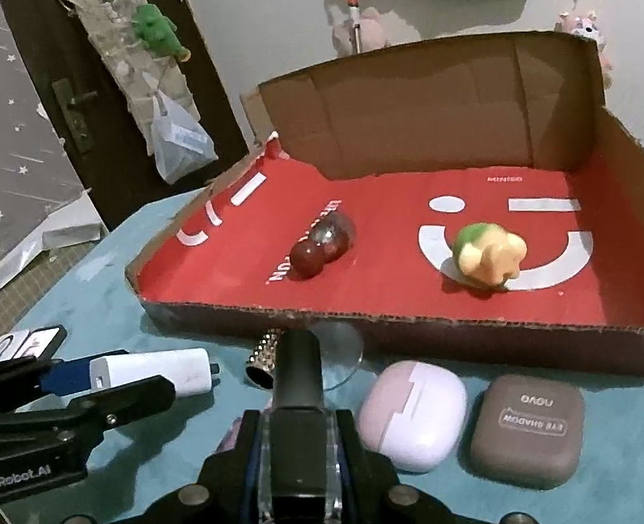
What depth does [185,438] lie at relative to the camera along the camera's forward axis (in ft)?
0.653

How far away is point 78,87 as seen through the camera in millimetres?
962

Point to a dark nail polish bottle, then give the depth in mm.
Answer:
[299,454], 87 mm

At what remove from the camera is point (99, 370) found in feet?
0.576

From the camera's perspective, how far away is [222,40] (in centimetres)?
142.4

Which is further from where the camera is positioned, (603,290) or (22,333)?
(22,333)

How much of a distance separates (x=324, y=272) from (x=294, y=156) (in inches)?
8.46

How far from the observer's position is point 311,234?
301 millimetres

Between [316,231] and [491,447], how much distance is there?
0.205m

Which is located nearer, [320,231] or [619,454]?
[619,454]

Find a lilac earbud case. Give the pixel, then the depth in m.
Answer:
[412, 413], 0.150 m

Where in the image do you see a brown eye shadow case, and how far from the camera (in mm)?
[529,431], 131 mm

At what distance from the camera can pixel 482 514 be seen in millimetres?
122

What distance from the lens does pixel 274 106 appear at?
1.404ft

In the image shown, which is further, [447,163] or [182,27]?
[182,27]

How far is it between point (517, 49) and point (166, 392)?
38.3cm

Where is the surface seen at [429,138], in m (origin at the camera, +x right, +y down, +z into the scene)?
(0.111, -0.130, 0.381)

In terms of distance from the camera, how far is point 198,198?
345 millimetres

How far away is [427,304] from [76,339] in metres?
0.343

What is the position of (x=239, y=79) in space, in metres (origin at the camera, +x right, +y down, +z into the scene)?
(-0.336, -0.793, 1.523)
